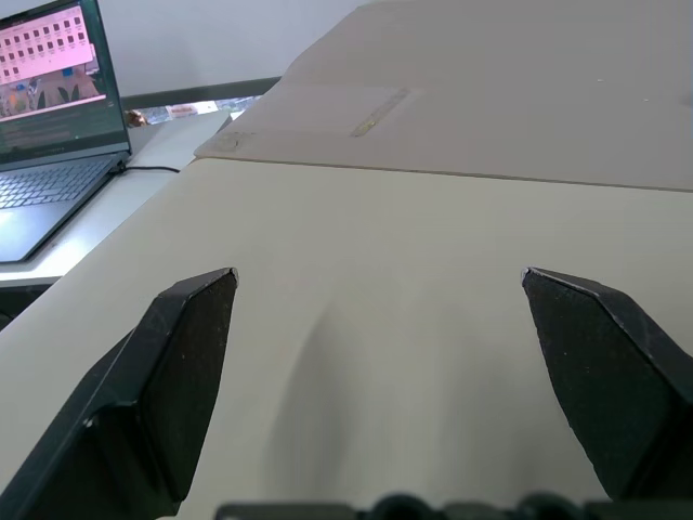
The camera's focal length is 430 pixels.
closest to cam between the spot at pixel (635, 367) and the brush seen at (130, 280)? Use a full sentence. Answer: I can't answer that: there isn't a brush in the photo.
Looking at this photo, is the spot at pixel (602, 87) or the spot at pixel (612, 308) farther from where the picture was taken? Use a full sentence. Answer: From the camera's viewpoint, the farther of the spot at pixel (602, 87) and the spot at pixel (612, 308) is the spot at pixel (602, 87).
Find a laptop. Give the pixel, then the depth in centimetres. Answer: (53, 120), 68.9 cm
